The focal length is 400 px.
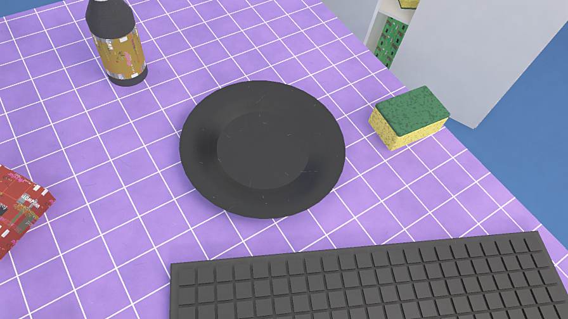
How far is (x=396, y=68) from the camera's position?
5.588 feet

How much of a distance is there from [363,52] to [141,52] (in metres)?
0.33

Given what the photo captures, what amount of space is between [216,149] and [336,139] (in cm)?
15.6

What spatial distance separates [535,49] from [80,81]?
1396 mm

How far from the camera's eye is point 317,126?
53.9cm

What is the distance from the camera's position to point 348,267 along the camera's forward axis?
435 millimetres

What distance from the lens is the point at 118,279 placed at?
421 mm

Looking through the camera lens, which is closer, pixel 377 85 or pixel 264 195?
pixel 264 195

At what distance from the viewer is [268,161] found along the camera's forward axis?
0.51 metres

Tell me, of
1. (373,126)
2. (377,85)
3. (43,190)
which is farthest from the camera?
(377,85)

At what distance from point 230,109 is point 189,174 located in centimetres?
11.6

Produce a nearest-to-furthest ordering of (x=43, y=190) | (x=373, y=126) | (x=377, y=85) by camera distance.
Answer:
1. (x=43, y=190)
2. (x=373, y=126)
3. (x=377, y=85)

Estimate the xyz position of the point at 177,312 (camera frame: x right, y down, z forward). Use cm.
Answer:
(-10.5, 15.2, 39.7)

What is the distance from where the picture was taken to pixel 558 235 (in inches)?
58.66

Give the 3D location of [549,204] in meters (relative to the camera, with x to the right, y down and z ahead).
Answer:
(1.033, 0.174, 1.559)

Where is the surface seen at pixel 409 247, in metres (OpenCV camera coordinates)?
(0.143, 0.100, 0.458)

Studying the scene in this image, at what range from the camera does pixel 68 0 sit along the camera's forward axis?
2.083 feet

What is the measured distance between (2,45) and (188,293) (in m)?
0.46

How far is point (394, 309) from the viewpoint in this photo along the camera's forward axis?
0.42 metres

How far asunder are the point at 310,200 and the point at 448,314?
18.8cm

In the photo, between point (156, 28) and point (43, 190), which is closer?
point (43, 190)

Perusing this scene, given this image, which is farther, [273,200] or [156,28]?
[156,28]

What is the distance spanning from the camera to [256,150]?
518mm
